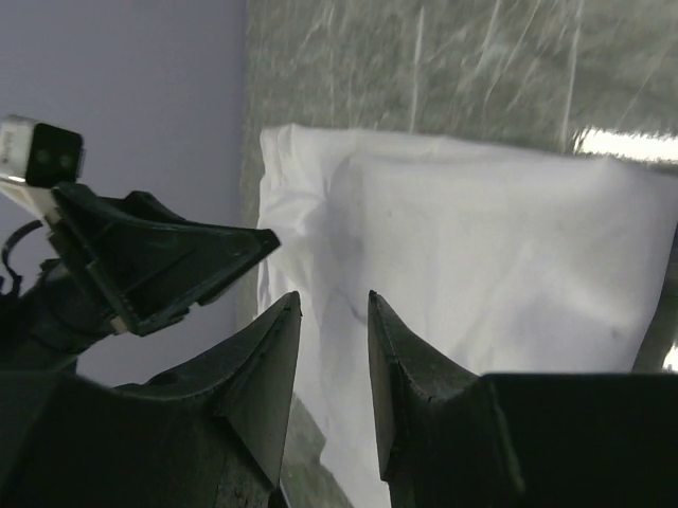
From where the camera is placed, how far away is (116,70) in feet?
1.920

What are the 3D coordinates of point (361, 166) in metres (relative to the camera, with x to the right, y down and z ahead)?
(0.011, -0.065, 0.319)

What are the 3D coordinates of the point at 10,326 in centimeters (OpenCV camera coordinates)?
(-21.9, 4.8, 26.7)

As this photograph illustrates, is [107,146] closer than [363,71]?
No

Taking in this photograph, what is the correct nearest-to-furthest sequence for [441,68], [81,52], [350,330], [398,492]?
[398,492] → [441,68] → [350,330] → [81,52]

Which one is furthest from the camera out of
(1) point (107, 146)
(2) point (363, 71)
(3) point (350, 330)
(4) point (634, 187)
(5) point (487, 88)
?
(1) point (107, 146)

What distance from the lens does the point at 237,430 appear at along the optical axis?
0.075 meters

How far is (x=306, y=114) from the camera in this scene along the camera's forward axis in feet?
1.377

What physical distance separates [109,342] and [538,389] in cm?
81.0

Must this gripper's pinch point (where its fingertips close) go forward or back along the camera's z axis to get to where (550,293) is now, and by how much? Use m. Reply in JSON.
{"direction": "forward", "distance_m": 0.030}

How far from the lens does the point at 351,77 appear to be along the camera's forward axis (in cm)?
33.3

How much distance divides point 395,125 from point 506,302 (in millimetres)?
144

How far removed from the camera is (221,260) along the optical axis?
24.7 centimetres

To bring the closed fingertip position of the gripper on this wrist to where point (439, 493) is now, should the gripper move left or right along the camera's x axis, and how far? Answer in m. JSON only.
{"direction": "right", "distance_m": 0.018}

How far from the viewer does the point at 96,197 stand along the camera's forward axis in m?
0.260

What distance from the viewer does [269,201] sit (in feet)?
1.613

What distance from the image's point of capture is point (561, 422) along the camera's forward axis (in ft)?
0.103

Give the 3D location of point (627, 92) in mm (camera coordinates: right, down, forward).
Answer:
(100, -57, 147)

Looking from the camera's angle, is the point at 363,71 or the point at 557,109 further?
the point at 363,71

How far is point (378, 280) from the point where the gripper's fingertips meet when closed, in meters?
0.155

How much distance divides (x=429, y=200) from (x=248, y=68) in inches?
19.19

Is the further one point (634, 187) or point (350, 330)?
point (350, 330)

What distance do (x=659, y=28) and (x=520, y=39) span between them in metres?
0.059

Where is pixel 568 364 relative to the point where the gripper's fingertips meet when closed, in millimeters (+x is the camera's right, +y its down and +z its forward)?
(97, 28, 22)

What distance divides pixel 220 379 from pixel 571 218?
153mm

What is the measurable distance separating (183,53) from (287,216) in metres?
0.360

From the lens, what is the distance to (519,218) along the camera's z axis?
0.627 feet
